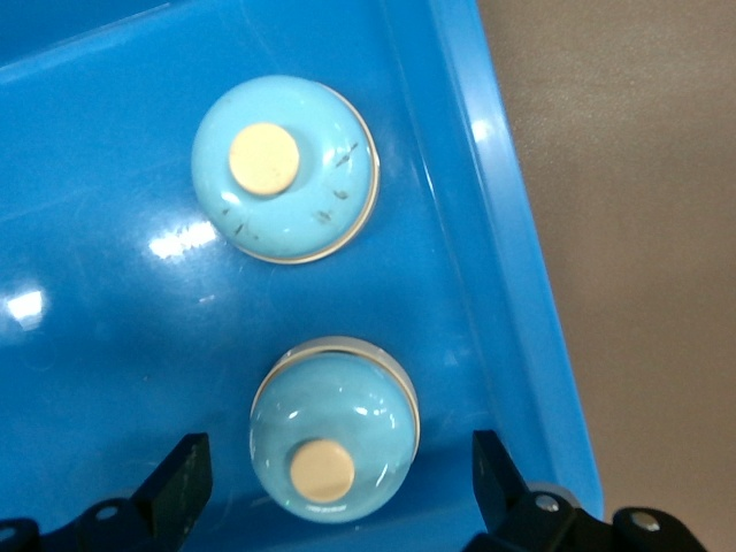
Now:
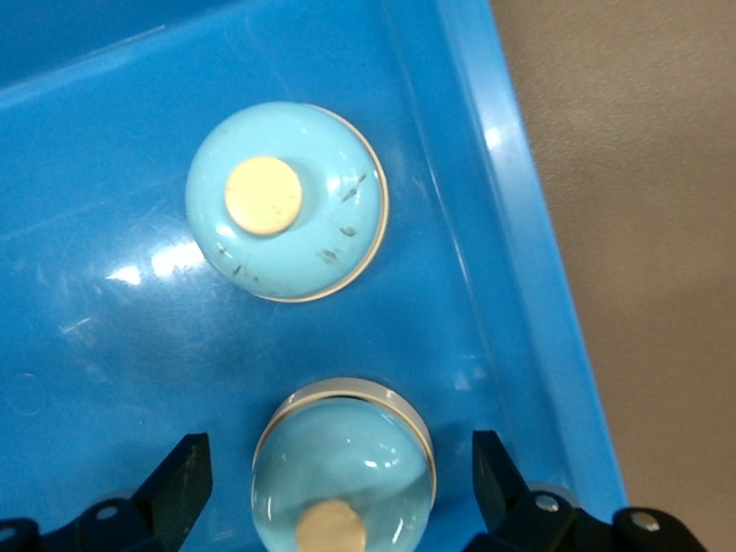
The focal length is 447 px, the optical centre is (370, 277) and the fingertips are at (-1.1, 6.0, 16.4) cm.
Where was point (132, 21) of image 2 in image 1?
out of view
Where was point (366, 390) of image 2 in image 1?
[358, 346]
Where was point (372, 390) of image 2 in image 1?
[363, 347]
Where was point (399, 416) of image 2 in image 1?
[388, 372]
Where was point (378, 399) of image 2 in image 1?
[369, 355]
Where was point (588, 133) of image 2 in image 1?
[564, 111]
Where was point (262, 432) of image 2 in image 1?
[260, 385]
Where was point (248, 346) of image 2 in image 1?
[248, 306]
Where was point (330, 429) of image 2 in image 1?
[323, 378]
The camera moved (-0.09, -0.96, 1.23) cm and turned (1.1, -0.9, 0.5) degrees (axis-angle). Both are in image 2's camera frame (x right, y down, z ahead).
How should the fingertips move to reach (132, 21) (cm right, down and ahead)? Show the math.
Match in image 1: out of view, so can't triangulate
Estimated depth ≈ 14.9 cm
Right of the camera ≈ -8.0 cm
Down from the camera ≈ -8.7 cm
From the fingertips = (right, down, depth) - fingertips = (-8.0, -8.7, 14.9) - (-1.1, 6.0, 16.4) = (-6.9, -14.7, -1.5) cm
Would the fingertips close on that exact spot? no
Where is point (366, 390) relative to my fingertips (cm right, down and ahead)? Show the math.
Match in image 1: (358, 346)
Lens distortion: small
With the camera's turn undone = (358, 346) rotated by (-1.1, 0.9, -0.5) degrees = (366, 355)
Disparity in y = 355 - 390 = -35 px
Pixels from centre = 355 - 277 = 78 px
Depth = (focal length × move down - pixels from centre × move ahead) / disparity = (447 × (-0.96) - 78 × 1.23) / (-35) = (-429.12 - 95.94) / (-35) = -525.06 / (-35) = 15.0 cm
Right of the camera = (x - centre x) × depth / focal length = (366 - 370) × 15.0 / 447 = -0.1 cm
Down from the camera = (y - centre y) × depth / focal length = (390 - 277) × 15.0 / 447 = 3.8 cm
From the fingertips = (right, down, depth) - fingertips = (-0.1, 3.8, 15.0) - (-1.1, 6.0, 16.4) = (1.0, -2.2, -1.4) cm
Would the fingertips close on that exact spot? no
